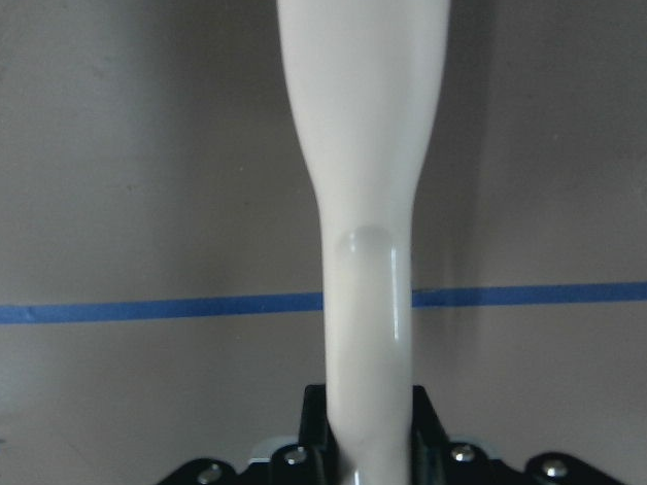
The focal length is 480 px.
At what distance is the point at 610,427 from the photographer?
24.9 cm

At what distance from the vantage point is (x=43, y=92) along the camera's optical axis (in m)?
0.180

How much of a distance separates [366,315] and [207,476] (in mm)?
52

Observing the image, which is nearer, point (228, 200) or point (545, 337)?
point (228, 200)

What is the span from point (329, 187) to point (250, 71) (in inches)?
3.01

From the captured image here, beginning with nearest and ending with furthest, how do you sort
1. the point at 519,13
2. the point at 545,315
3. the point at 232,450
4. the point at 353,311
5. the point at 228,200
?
the point at 353,311
the point at 519,13
the point at 228,200
the point at 545,315
the point at 232,450

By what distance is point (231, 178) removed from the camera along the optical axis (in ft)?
0.635

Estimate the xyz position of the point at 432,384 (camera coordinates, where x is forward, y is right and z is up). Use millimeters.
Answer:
(238, 54, -71)

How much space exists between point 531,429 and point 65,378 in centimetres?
24.3

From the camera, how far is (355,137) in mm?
116

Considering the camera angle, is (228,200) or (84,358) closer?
(228,200)

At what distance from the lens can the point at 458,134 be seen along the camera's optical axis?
18.3cm

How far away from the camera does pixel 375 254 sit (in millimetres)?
122

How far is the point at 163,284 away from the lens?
0.711 ft

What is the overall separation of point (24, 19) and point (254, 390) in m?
0.186

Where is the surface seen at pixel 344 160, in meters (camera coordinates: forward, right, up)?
(0.118, 0.005, 0.020)

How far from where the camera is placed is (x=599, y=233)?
0.654 ft

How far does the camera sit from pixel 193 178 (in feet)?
0.636

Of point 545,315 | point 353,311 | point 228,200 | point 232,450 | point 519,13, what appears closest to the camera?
point 353,311

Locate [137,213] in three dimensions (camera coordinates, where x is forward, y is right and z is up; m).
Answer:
(0.201, -0.078, 0.012)

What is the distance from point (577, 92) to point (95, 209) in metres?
0.195

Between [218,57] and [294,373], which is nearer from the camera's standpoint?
[218,57]

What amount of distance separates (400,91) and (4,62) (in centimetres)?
15.2
